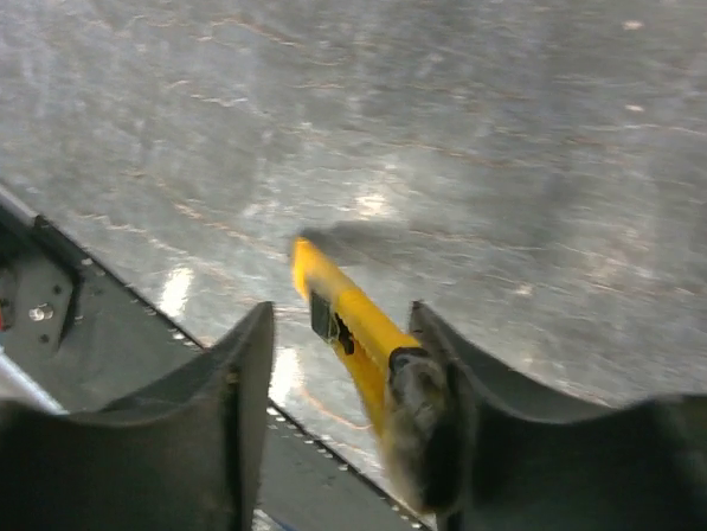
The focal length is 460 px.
Operator: Hey, which is nearer the camera, the black base rail near (44, 317) or the yellow utility knife near (349, 330)? Tell me briefly.
Robot: Pretty sure it's the yellow utility knife.
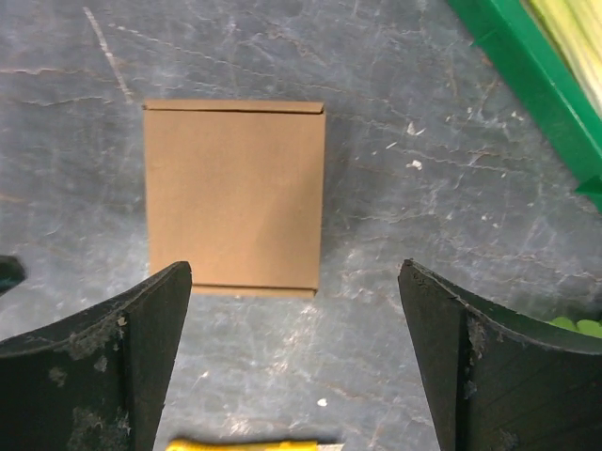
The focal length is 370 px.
Operator: Hey, which is nearer the camera, the point at (124, 399) or the express box near (235, 193)? Tell me briefly.
Robot: Pretty sure it's the point at (124, 399).
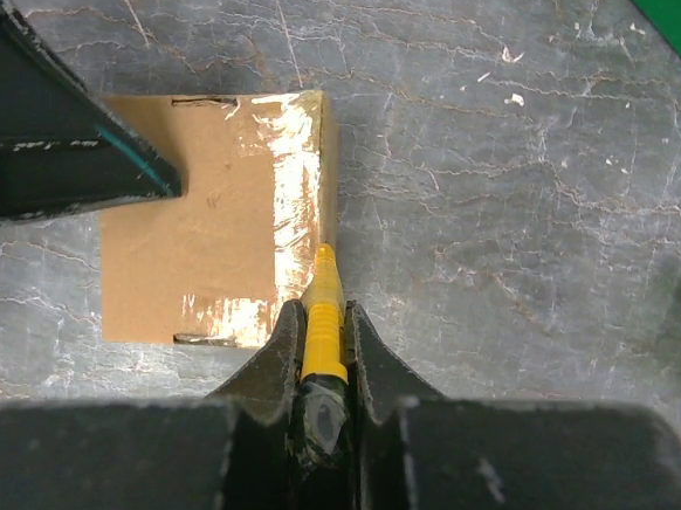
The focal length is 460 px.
Operator: Hey, which is nearer the camera, the yellow utility knife near (322, 317) or the point at (225, 261)? Tell me briefly.
Robot: Pretty sure it's the yellow utility knife near (322, 317).
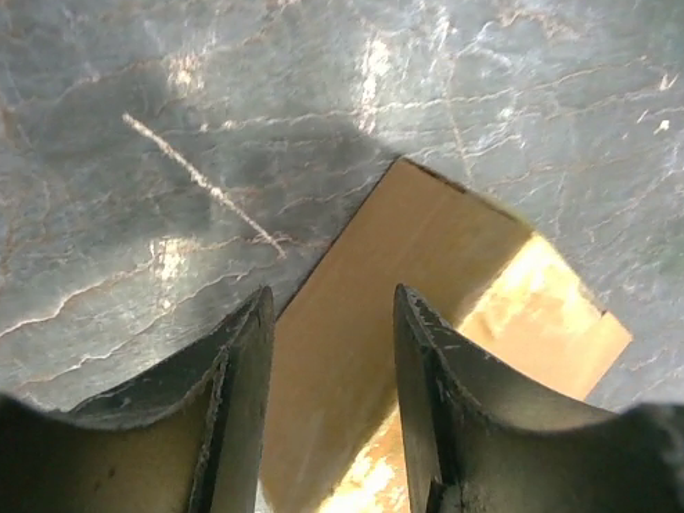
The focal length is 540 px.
Operator: Hey, which is nearer the camera, the point at (472, 484) or the express box near (442, 274)? Tell me briefly.
Robot: Pretty sure it's the point at (472, 484).
